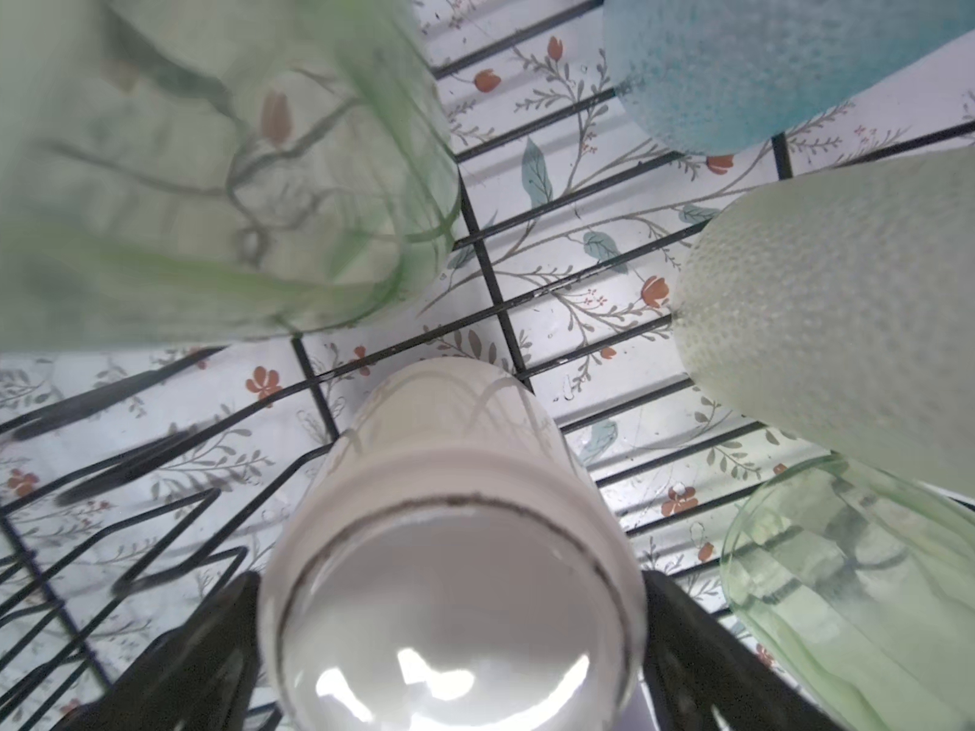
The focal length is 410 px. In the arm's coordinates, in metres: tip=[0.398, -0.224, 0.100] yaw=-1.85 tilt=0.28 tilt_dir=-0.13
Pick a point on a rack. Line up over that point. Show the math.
Rack: at (89, 402)
Going straight down, the gripper lands at: (452, 598)
Gap right in the picture ~ -0.168 m
Gap up in the picture ~ 0.017 m
Picture right, in the arm's axes = (cos(yaw), sin(yaw)) = (cos(-1.85), sin(-1.85)) = (-0.276, -0.961)
Picture up, in the arm's axes = (-sin(yaw), cos(yaw)) = (0.961, -0.276)
Move = gap right * picture right + gap up * picture up = -0.168 * (-0.276, -0.961) + 0.017 * (0.961, -0.276) = (0.063, 0.157) m
Target = tip + move = (0.398, -0.224) + (0.063, 0.157) = (0.461, -0.067) m
Length of the move = sqrt(0.063**2 + 0.157**2) = 0.169 m
Lined up before moving (within 0.02 m)? 0.169 >= 0.02, so no
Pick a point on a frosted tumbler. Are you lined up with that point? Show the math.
Frosted tumbler: at (874, 306)
Going straight down, the gripper lands at: (452, 598)
Gap right in the picture ~ 0.087 m
Gap up in the picture ~ 0.062 m
Picture right, in the arm's axes = (cos(yaw), sin(yaw)) = (cos(-1.85), sin(-1.85)) = (-0.276, -0.961)
Picture up, in the arm's axes = (-sin(yaw), cos(yaw)) = (0.961, -0.276)
Move = gap right * picture right + gap up * picture up = 0.087 * (-0.276, -0.961) + 0.062 * (0.961, -0.276) = (0.036, -0.101) m
Target = tip + move = (0.398, -0.224) + (0.036, -0.101) = (0.434, -0.325) m
Length of the move = sqrt(0.036**2 + (-0.101)**2) = 0.107 m
Lined up (within 0.02 m)? 0.107 >= 0.02, so no
